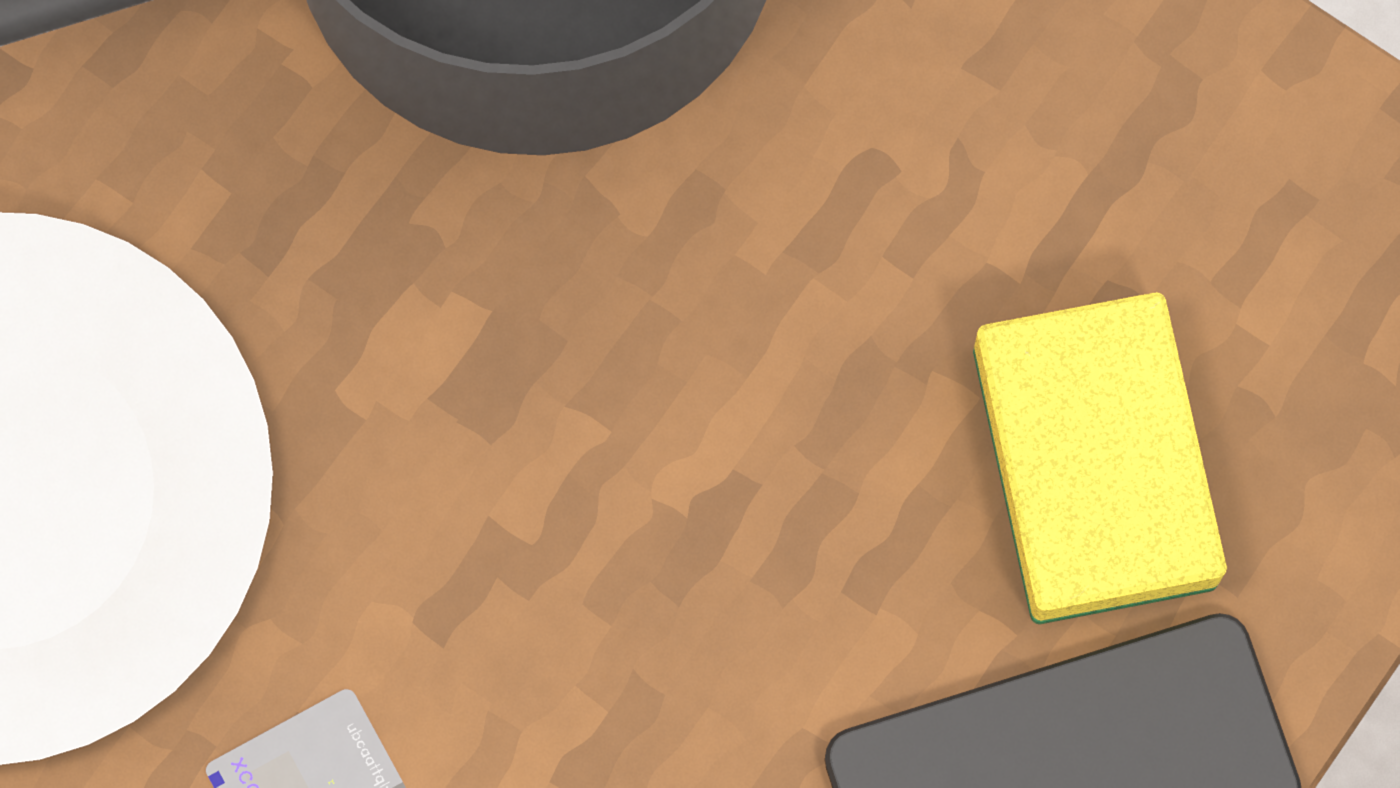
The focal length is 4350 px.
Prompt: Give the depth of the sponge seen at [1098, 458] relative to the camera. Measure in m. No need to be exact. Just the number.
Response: 1.4

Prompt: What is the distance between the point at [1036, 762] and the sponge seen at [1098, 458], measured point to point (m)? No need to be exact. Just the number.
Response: 0.1

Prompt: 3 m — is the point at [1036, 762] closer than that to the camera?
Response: Yes

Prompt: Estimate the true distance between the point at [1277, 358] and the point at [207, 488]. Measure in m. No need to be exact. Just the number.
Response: 0.4

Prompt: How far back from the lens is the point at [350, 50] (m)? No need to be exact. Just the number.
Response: 1.4

